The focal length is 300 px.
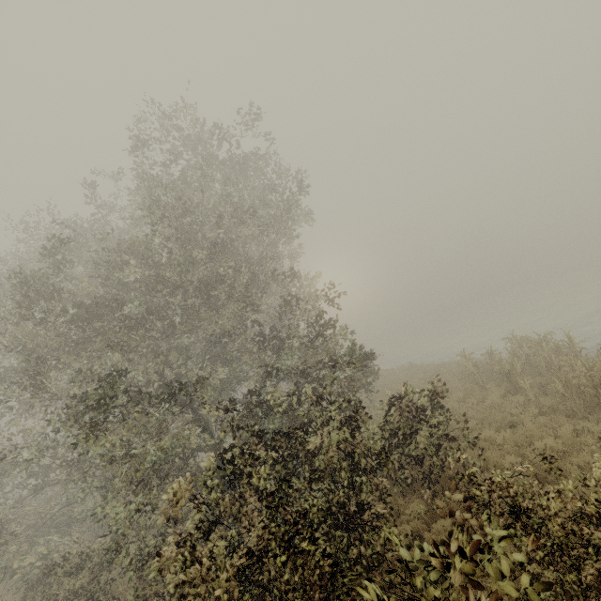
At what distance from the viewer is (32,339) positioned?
8672 millimetres

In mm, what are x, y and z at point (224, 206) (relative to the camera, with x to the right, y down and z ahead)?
(-3036, -3791, 12070)

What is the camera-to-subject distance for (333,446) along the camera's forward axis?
21.1 feet

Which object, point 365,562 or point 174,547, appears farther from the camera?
point 365,562

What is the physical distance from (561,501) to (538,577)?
1.41 metres

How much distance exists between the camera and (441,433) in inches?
399

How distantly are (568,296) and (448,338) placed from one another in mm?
12797

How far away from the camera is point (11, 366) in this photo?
11.2 metres

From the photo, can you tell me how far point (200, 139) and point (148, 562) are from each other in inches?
556

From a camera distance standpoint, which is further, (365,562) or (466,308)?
(466,308)

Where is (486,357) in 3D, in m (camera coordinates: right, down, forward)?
(10.47, 3.19, 16.88)

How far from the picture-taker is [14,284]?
8602mm

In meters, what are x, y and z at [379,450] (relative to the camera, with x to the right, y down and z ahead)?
(1.64, 3.09, 6.20)

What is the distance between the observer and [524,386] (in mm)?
12508

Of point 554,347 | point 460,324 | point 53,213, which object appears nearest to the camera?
point 554,347

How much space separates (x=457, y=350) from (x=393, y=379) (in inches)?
325

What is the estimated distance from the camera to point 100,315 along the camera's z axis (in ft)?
28.8

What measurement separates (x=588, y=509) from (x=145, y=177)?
12.5 meters

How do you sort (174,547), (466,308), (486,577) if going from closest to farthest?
(174,547), (486,577), (466,308)

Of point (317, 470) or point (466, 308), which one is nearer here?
point (317, 470)
